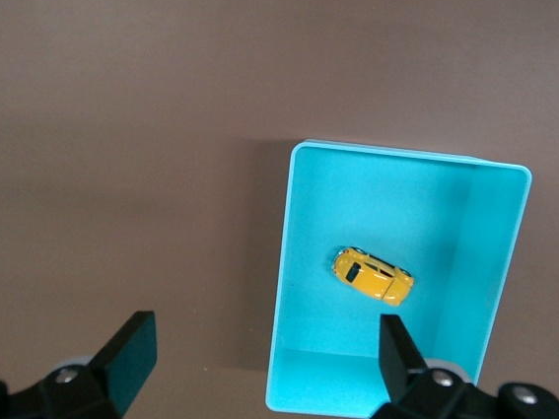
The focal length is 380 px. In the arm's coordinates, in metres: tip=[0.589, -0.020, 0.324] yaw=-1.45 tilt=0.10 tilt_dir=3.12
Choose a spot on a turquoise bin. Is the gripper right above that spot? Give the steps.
Turquoise bin: pixel (437, 214)
Spot straight below the gripper: (286, 196)
Gap right in the image ≈ 0.190 m
Gap up in the image ≈ -0.051 m
Image right, in the arm's axes = (cos(yaw), sin(yaw)) = (cos(-1.45), sin(-1.45)) = (0.121, -0.993)
Image up, in the arm's axes = (-sin(yaw), cos(yaw)) = (0.993, 0.121)
Move = gap right × image right + gap up × image up = 0.190 × (0.121, -0.993) + (-0.051) × (0.993, 0.121) = (-0.028, -0.195) m
Target = tip + move = (0.589, -0.020) + (-0.028, -0.195) = (0.561, -0.215) m
Distance to move = √((-0.028)² + (-0.195)²) = 0.197 m
Lined up (within 0.02 m)? 0.197 ≥ 0.02, so no
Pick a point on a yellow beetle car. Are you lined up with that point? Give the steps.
Yellow beetle car: pixel (374, 276)
Spot straight below the gripper: (286, 196)
Gap right in the image ≈ 0.104 m
Gap up in the image ≈ -0.119 m
Image right, in the arm's axes = (cos(yaw), sin(yaw)) = (cos(-1.45), sin(-1.45)) = (0.121, -0.993)
Image up, in the arm's axes = (-sin(yaw), cos(yaw)) = (0.993, 0.121)
Move = gap right × image right + gap up × image up = 0.104 × (0.121, -0.993) + (-0.119) × (0.993, 0.121) = (-0.106, -0.118) m
Target = tip + move = (0.589, -0.020) + (-0.106, -0.118) = (0.483, -0.138) m
Distance to move = √((-0.106)² + (-0.118)²) = 0.159 m
Lined up (within 0.02 m)? 0.159 ≥ 0.02, so no
